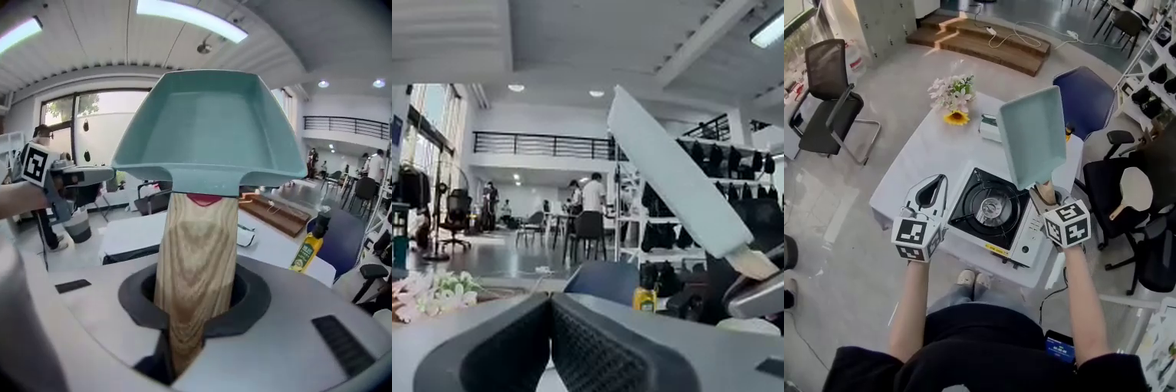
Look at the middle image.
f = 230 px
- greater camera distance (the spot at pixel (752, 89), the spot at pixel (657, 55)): the spot at pixel (752, 89)
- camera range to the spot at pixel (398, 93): 2.72 m
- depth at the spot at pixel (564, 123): 4.91 m
